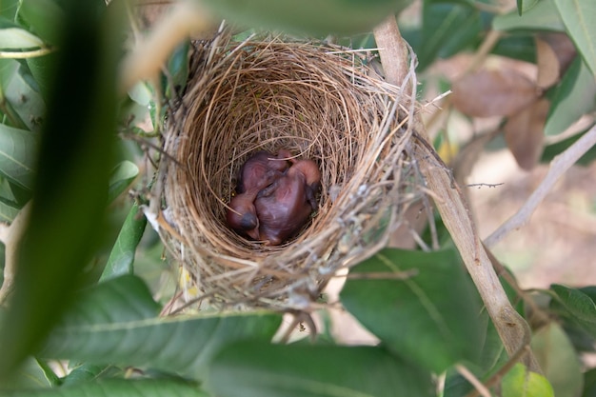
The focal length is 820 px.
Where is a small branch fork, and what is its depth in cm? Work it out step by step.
Pixel: (457, 212)
Endpoints: (380, 27), (531, 369)
Span in pixels = sqrt((531 - 380)^2 + (369 - 27)^2) = 374 px
Physical span: about 12.4 cm
Depth = focal length * physical span / span in pixels = 820 * 12.4 / 374 = 27.2 cm
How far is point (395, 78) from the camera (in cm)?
29.2
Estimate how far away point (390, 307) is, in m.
0.225
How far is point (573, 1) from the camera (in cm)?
27.9
